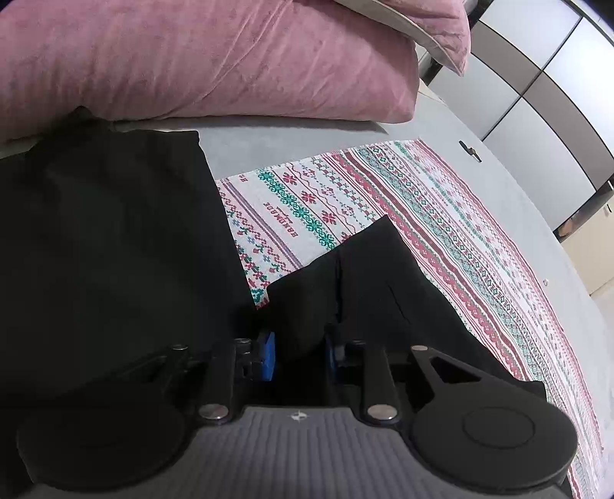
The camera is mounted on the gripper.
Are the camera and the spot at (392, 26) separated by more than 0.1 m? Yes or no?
Yes.
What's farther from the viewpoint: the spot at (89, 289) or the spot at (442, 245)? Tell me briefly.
It would be the spot at (442, 245).
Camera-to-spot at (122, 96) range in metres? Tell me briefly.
0.177 m, roughly.
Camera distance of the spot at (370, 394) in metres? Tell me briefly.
Close to 0.066 m.
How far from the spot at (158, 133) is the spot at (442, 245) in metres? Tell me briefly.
It's about 0.346 m.
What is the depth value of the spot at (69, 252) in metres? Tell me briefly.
Estimated at 0.127 m.
